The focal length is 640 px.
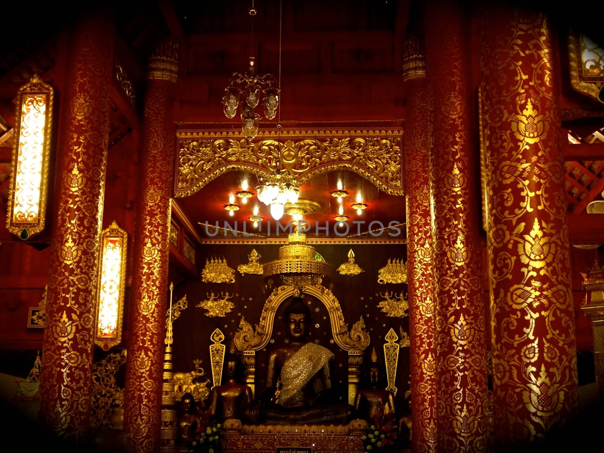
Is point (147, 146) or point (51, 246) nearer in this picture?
point (51, 246)

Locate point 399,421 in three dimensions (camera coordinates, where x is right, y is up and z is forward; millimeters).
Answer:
(1399, -2805, 9181)

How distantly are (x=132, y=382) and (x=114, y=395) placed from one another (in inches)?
71.0

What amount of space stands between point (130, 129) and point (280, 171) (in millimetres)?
2395

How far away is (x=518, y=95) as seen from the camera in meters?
3.01

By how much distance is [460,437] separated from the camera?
4.41 metres

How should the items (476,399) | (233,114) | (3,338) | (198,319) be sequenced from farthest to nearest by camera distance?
(198,319) → (3,338) → (233,114) → (476,399)

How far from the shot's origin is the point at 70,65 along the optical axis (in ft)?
17.3

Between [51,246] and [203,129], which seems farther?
[203,129]

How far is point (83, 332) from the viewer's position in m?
4.67

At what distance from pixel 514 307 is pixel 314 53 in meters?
5.20

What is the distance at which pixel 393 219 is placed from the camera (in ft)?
33.7

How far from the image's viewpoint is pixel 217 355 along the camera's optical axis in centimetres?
1045

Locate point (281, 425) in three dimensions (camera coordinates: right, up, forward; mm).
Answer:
(-286, -2795, 8953)

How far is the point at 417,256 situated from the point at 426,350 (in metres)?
0.97

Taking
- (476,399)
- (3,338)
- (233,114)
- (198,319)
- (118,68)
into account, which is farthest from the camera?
(198,319)

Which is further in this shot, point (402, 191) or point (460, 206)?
point (402, 191)

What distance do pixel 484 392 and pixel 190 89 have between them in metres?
4.66

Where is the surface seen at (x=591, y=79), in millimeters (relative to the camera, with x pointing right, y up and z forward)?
(1583, 802, 3484)

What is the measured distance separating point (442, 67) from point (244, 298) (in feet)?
20.9

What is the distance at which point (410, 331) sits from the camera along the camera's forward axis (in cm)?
663

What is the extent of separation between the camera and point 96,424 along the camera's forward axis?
773 cm

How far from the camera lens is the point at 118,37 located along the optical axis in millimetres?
6264
